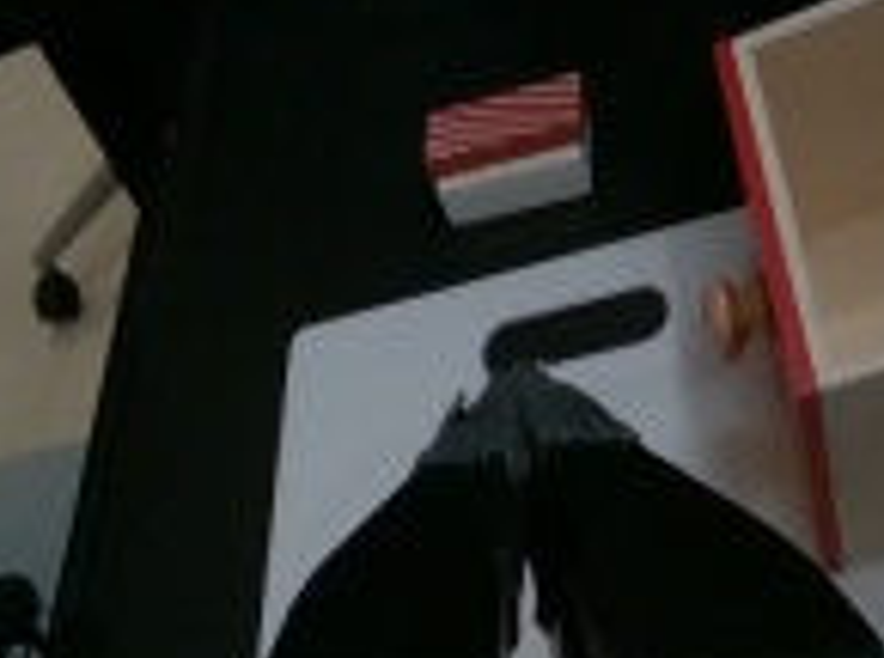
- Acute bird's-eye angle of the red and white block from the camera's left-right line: 2 degrees
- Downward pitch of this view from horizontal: 49 degrees
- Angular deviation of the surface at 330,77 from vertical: 90 degrees
